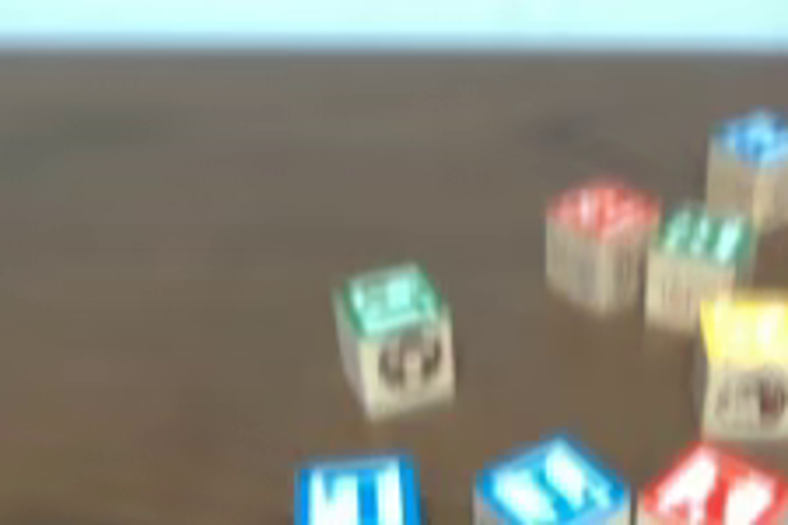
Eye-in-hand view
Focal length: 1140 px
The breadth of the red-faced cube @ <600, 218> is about 34 millimeters.
